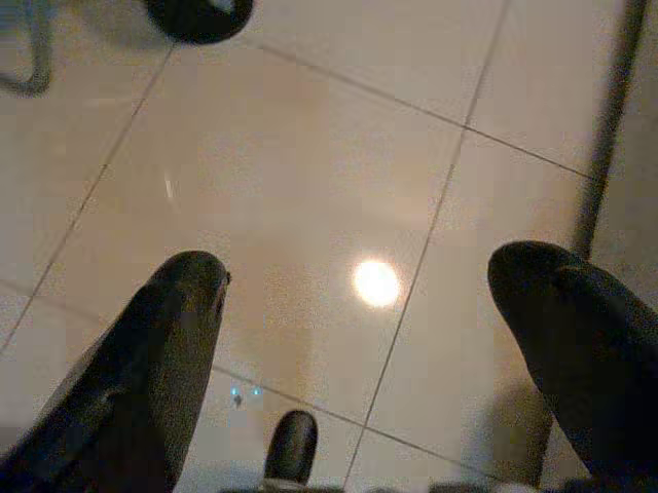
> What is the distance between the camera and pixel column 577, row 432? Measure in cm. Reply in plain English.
The distance between the lens and pixel column 577, row 432 is 7.5cm.
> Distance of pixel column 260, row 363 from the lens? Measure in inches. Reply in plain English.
From the lens, pixel column 260, row 363 is about 25.4in away.
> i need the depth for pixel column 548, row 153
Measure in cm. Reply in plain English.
In camera coordinates, pixel column 548, row 153 has a depth of 79.8cm.
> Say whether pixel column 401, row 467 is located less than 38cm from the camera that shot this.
no
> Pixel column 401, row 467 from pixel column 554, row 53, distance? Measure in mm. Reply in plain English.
The vector from pixel column 401, row 467 to pixel column 554, row 53 has a length of 834mm.
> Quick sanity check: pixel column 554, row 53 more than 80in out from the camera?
no
